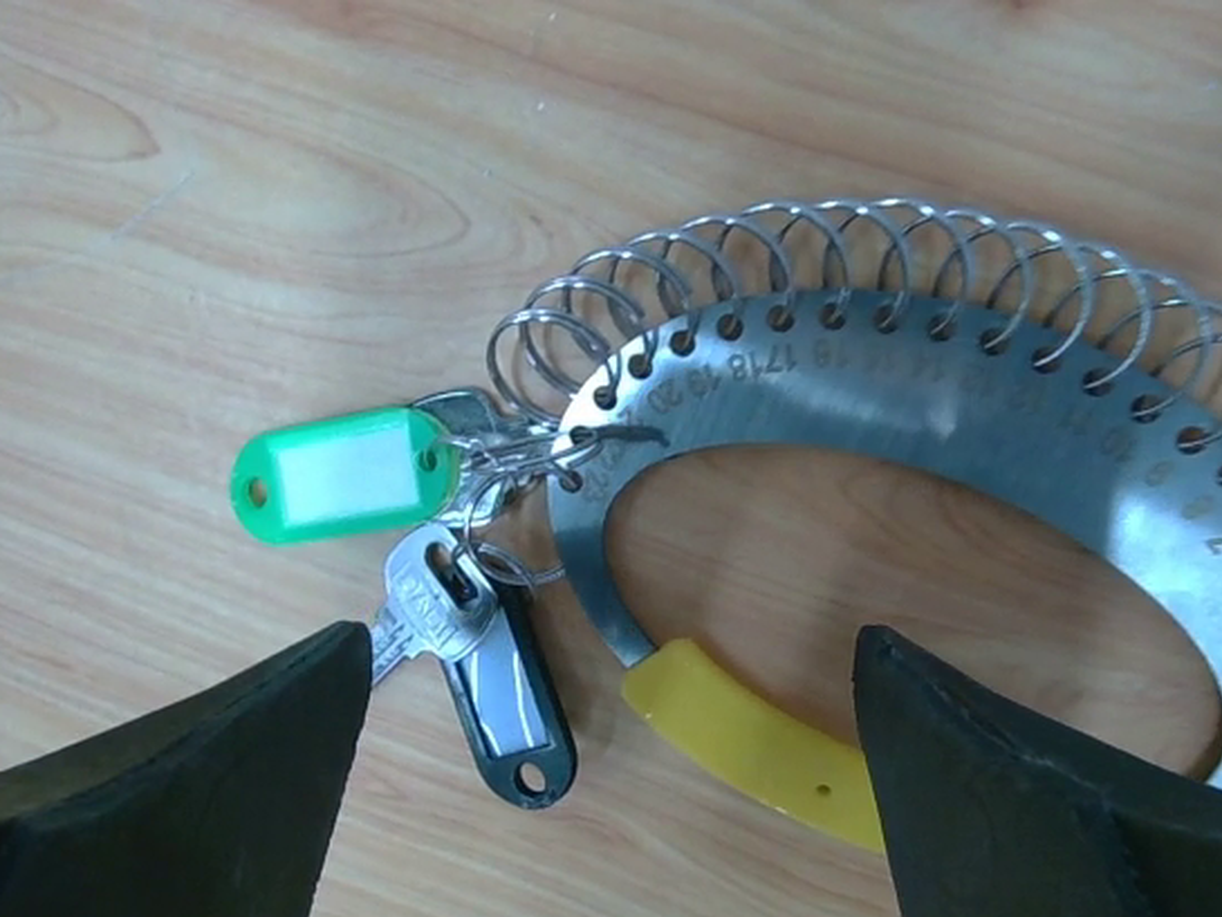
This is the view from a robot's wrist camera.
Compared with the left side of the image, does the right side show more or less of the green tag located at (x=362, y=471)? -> less
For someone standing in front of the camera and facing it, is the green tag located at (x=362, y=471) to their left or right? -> right
